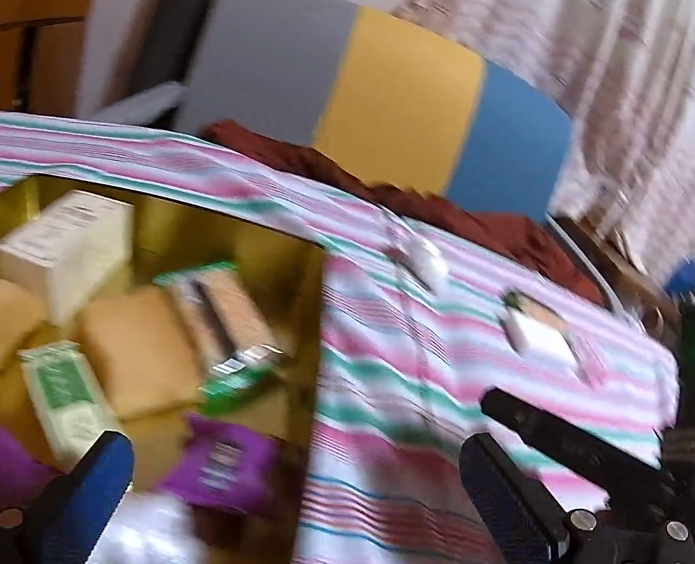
Find a purple packet. Give the pixel, then the depth in mm.
Answer:
(222, 466), 148 mm
Not the pixel distance, the real one: how far is the green carton at (62, 396) from point (382, 292)?
Answer:
around 275 mm
At what distance from the camera does point (46, 477) appear?
Answer:
around 107 mm
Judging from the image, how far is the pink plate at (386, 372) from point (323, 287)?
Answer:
not in this picture
Give a pixel on a cream box, and its distance along the optical axis in mm.
Answer:
(69, 249), 198 mm
